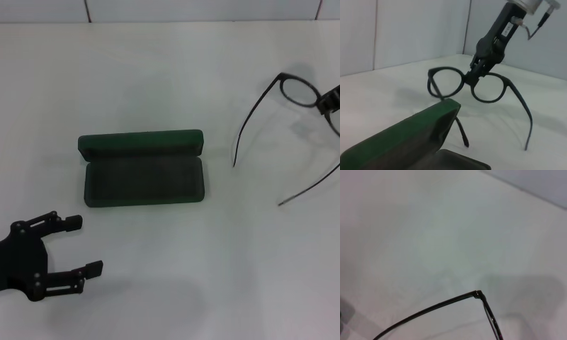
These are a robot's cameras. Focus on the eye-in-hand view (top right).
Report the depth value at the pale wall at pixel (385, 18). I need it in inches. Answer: 25.4
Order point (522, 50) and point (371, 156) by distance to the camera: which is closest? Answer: point (371, 156)
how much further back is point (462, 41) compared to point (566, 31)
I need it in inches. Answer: 5.6
